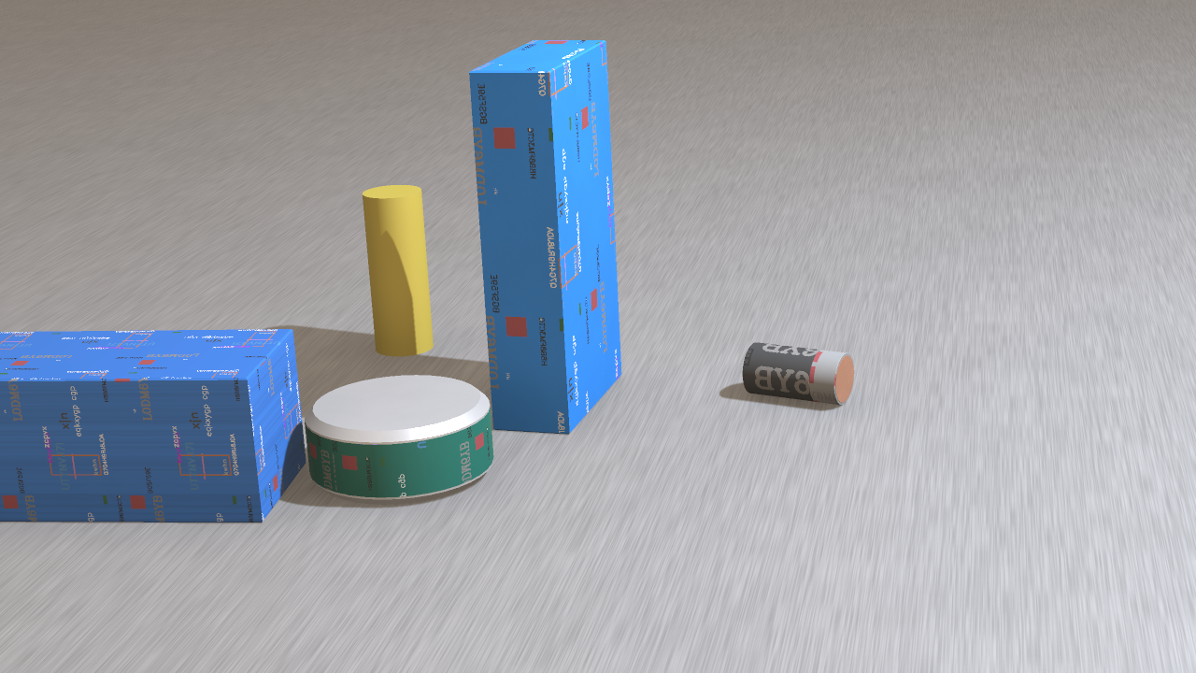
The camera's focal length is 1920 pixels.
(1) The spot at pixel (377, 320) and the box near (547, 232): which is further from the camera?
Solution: spot at pixel (377, 320)
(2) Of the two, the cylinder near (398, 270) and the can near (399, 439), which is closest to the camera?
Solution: can
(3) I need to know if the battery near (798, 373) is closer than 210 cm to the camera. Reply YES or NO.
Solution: YES
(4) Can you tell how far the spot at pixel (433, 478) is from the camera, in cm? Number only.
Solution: 85.4
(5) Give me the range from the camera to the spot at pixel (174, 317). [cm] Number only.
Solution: 116.2
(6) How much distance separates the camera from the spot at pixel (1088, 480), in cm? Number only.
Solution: 84.5
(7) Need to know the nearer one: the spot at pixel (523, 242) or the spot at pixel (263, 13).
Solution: spot at pixel (523, 242)
